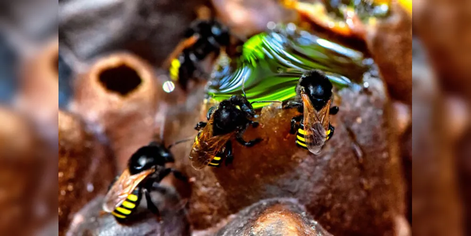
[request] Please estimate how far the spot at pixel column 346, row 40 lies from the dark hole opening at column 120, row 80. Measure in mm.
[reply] approx. 28 mm
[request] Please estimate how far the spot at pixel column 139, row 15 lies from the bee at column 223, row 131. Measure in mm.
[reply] approx. 28 mm
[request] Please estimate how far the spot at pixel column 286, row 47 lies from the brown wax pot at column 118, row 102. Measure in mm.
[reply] approx. 21 mm
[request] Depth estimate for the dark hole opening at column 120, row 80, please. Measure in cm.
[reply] approx. 7.0 cm
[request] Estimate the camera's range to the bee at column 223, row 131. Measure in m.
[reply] approx. 0.057 m
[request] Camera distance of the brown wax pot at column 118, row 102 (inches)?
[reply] approx. 2.7 in
